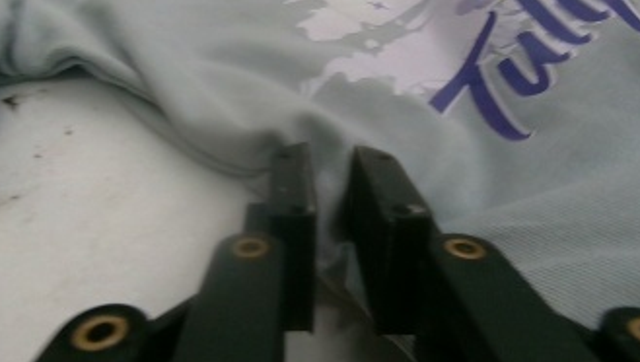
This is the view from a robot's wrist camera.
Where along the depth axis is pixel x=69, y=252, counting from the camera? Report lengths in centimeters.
Approximately 10.0cm.
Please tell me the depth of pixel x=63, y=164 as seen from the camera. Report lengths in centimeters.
Approximately 11.5cm.
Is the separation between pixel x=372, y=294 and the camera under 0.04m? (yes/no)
No.
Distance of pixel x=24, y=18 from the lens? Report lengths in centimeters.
Approximately 13.1cm.
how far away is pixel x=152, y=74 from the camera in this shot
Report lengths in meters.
Approximately 0.118m.
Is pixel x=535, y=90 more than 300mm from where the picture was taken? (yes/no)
No.
